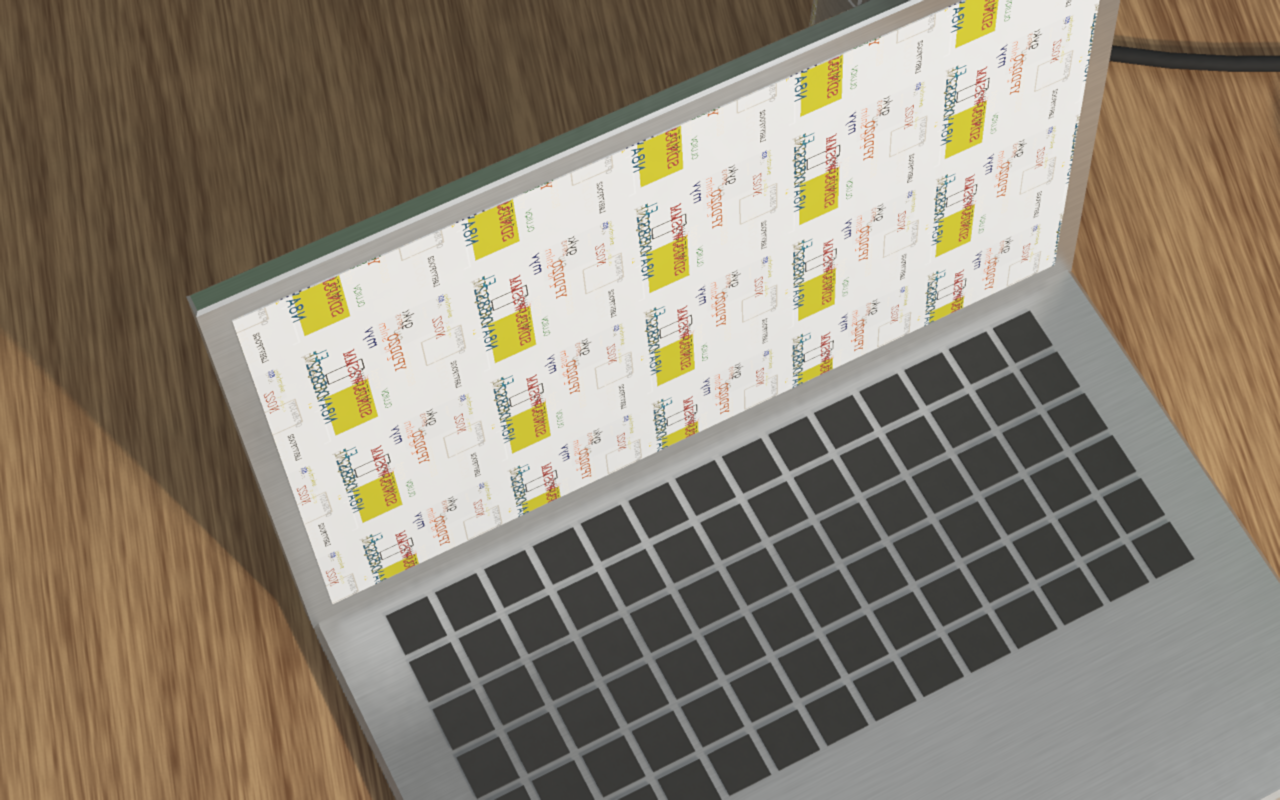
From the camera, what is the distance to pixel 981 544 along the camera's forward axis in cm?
81.5

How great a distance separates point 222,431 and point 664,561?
0.171 m

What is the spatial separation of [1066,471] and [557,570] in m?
0.186

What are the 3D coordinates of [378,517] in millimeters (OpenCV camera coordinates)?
(-87, 39, 765)

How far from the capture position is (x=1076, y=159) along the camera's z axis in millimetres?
805

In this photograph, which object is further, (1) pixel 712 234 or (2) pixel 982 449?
(2) pixel 982 449

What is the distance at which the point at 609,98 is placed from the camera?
907mm

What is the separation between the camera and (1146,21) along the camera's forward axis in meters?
0.927

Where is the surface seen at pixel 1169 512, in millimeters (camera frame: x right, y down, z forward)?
(189, 40, 822)

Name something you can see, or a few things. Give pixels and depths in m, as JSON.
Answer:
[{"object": "laptop", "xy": [761, 450], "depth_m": 0.829}]

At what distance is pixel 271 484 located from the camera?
28.39 inches

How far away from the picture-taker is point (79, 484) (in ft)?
2.735

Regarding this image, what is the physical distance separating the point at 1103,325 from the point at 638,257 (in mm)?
218

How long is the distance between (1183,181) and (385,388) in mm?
353

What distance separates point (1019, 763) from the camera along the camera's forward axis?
78.2 cm

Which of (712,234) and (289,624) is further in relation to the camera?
(289,624)

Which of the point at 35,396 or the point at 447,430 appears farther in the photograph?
the point at 35,396

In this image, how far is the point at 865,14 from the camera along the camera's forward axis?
0.687m
